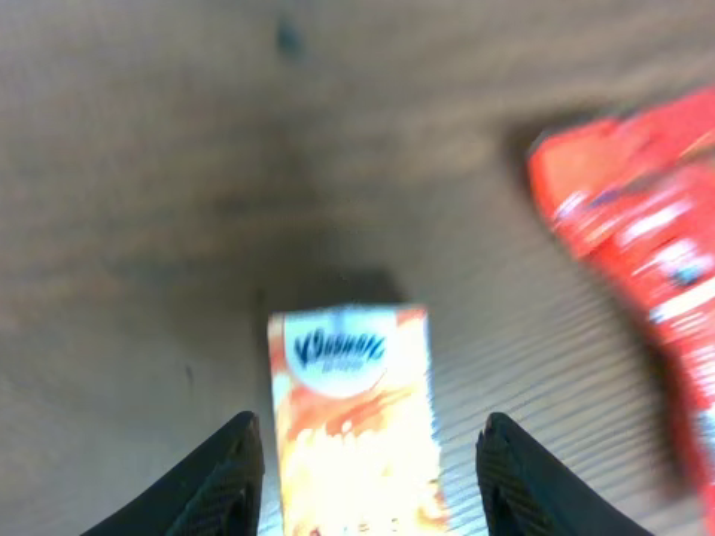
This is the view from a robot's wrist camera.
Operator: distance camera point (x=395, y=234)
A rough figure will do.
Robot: Around 190 mm
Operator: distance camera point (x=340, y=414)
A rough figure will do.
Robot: Around 146 mm
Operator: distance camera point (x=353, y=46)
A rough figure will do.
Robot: Around 201 mm
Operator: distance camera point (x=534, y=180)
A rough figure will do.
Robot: Around 199 mm
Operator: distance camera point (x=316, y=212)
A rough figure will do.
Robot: Around 189 mm
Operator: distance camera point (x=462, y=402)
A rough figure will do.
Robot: Around 183 mm
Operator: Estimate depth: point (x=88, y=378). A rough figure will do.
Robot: Around 172 mm
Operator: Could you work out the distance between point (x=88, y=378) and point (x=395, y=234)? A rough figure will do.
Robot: Around 123 mm
